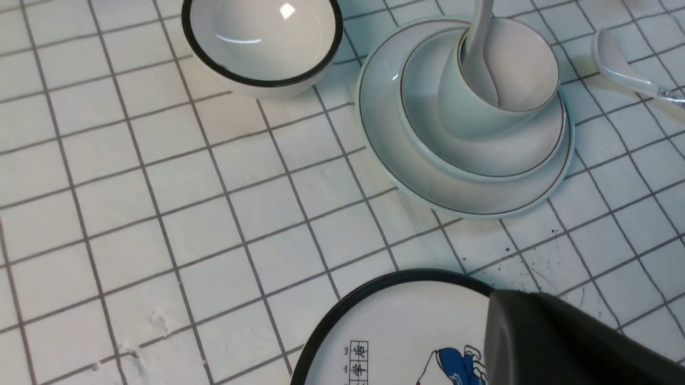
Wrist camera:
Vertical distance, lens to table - 33.4 centimeters
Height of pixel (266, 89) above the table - 4.8 centimeters
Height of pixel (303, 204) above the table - 0.0 centimeters
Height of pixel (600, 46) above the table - 2.3 centimeters
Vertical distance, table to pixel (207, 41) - 4.1 centimeters
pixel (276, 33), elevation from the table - 2.0 centimeters
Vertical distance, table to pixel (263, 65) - 1.9 centimeters
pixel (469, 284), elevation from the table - 1.7 centimeters
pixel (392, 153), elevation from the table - 1.5 centimeters
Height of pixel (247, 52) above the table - 2.0 centimeters
